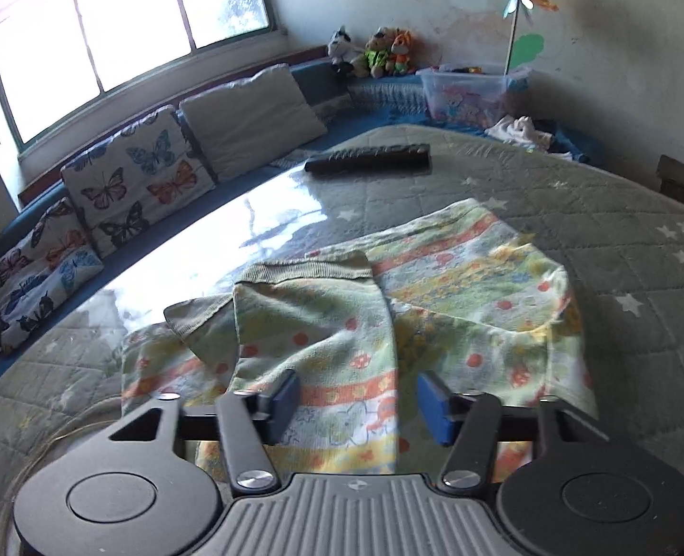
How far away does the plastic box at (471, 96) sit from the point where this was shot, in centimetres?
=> Approximately 121.5 cm.
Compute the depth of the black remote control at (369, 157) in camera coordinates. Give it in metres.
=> That's 0.427 m.
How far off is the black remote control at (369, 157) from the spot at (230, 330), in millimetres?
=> Estimated: 293 mm.
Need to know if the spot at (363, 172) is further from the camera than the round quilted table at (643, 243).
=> yep
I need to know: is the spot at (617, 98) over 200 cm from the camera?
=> nope
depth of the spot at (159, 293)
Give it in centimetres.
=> Around 32.3 cm.
